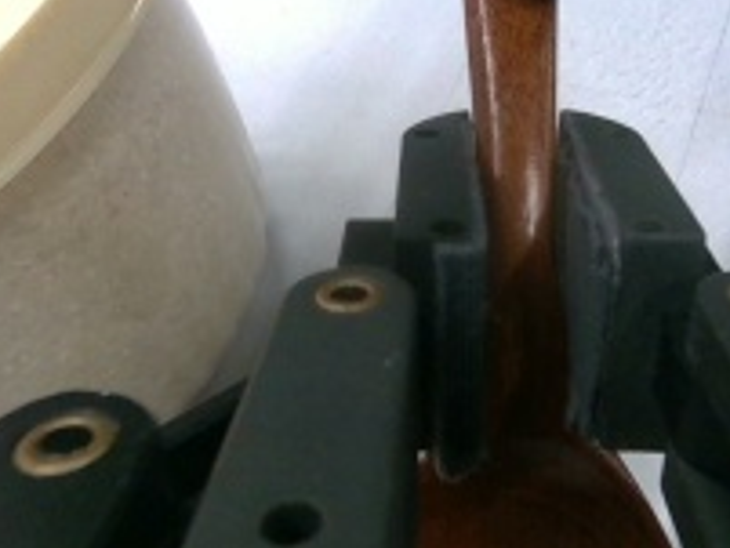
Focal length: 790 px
Operator: Compared with pixel (630, 34), is the wooden spoon located at (513, 161) closer to the camera?
Robot: yes
Operator: the depth at pixel (484, 491), in inches?
Robot: 3.8
Operator: In this picture, how far from the camera is pixel (5, 96), in inches?
Robot: 5.3
